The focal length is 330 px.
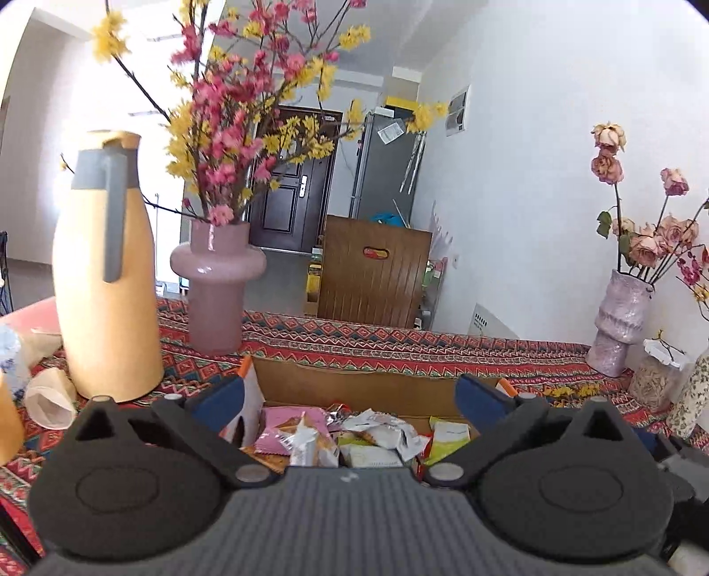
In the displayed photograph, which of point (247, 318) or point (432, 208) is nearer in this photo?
point (247, 318)

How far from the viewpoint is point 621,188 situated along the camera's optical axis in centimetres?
68.3

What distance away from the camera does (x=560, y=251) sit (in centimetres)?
101.3

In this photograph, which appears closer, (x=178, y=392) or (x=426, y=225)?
(x=178, y=392)

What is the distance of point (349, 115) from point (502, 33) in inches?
71.45

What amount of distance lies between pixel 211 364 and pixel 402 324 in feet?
3.03

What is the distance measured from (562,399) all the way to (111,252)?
26.46 inches

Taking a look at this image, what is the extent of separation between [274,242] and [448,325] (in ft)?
11.00

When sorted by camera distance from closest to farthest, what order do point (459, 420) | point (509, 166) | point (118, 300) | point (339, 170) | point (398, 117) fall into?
point (118, 300)
point (459, 420)
point (509, 166)
point (398, 117)
point (339, 170)

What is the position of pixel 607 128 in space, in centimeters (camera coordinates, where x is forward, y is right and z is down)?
(43.8, 50.2, -32.5)

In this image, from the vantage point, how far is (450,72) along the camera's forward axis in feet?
7.22

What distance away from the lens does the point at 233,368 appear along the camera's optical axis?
17.61 inches

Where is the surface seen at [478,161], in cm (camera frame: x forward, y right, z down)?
(172.7, 74.9, -78.6)

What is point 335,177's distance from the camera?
4.53m

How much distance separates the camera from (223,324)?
1.528ft

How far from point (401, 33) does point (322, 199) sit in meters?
2.66

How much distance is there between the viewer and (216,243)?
42.9 centimetres

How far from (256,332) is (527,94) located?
1.55m

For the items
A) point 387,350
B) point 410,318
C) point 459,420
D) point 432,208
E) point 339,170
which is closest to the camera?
point 459,420

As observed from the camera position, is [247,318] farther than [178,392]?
Yes

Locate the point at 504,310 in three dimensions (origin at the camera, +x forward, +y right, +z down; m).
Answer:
(1.364, 0.684, 0.068)

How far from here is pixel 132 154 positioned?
278mm

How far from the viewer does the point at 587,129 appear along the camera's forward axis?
2.732ft
